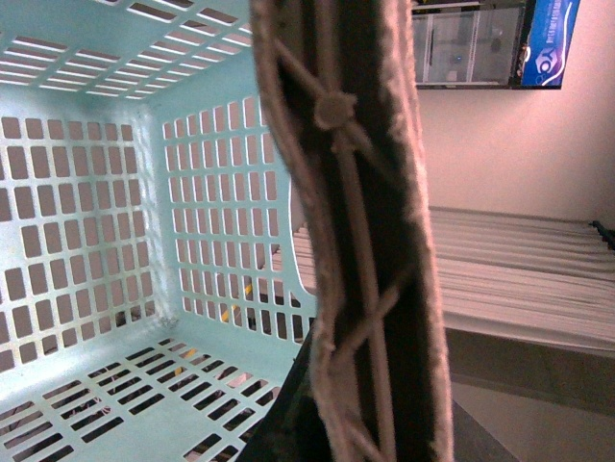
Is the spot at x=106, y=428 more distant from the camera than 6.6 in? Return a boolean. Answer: True
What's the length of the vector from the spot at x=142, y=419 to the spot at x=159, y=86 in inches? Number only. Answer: 9.5
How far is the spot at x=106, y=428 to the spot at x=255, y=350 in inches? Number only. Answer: 4.5
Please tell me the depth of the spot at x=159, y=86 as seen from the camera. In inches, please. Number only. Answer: 11.5
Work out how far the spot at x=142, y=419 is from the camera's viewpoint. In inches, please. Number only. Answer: 10.2
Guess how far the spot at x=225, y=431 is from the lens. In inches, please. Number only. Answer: 9.9
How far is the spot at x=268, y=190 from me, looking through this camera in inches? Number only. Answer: 11.7
